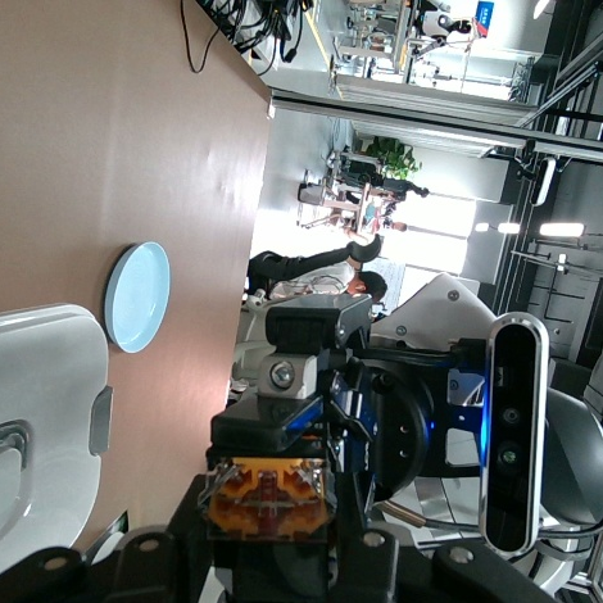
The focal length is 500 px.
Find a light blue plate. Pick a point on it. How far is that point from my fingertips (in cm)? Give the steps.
Where the fingertips would meet: at (275, 501), depth ≈ 16.4 cm
Light blue plate: at (141, 276), depth ≈ 81.7 cm
Forward = object depth - fingertip depth = 81.7 - 16.4 = 65.3 cm
Right of the fingertips ≈ -26.1 cm
Down from the fingertips ≈ -12.3 cm
Straight-line distance = sqrt(forward^2 + right^2 + down^2) = sqrt(65.3^2 + (-26.1)^2 + (-12.3)^2) = 71.4 cm
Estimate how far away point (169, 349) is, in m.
1.028
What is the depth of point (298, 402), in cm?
16.5
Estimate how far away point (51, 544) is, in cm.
44.0
